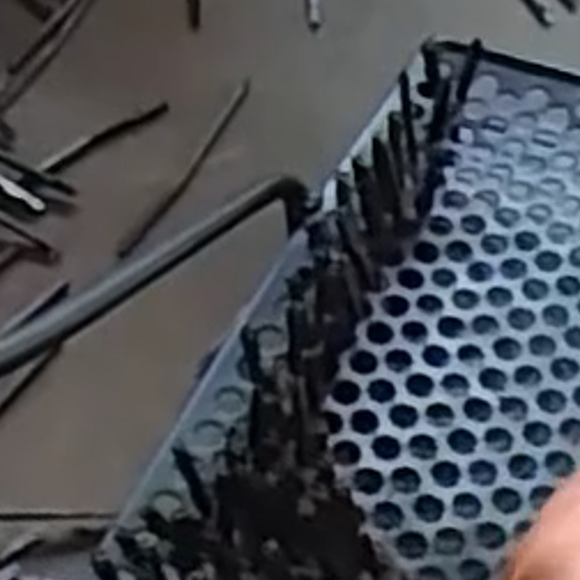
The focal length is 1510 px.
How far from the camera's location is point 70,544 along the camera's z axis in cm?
50.2

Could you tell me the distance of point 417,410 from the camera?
43.2cm

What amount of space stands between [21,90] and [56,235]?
3.22 inches

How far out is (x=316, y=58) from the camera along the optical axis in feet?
2.085

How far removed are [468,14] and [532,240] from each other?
200 millimetres

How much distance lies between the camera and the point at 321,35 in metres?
0.641

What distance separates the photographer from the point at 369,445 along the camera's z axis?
425 mm

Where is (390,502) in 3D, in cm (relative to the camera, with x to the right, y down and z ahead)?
(2.7, 5.7, 41.3)

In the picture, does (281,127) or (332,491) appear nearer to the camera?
(332,491)

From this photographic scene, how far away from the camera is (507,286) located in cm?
46.3

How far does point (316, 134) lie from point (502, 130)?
131 mm

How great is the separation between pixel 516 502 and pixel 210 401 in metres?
0.089

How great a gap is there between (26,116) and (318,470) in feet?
0.870

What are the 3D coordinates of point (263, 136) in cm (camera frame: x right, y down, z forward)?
(-1.1, -6.2, 61.6)

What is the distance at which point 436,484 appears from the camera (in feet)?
1.368

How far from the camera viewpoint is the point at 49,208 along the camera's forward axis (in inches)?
23.32

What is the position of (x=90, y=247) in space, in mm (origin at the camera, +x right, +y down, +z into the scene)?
(-76, -16, 579)

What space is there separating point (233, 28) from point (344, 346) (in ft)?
0.795

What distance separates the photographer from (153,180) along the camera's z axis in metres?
0.600
